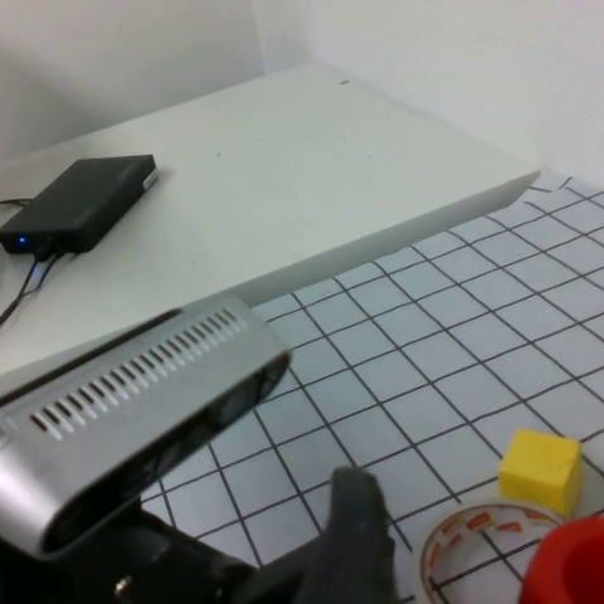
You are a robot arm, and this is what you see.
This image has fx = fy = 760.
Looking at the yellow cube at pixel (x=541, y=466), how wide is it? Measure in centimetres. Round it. Somewhere near 4 cm.
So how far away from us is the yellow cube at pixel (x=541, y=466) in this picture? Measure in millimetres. Somewhere near 400 mm.
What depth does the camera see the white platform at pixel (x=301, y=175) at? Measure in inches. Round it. Roughly 35 in from the viewpoint.
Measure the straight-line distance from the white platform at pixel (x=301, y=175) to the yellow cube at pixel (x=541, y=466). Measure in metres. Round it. The distance is about 0.55 m.
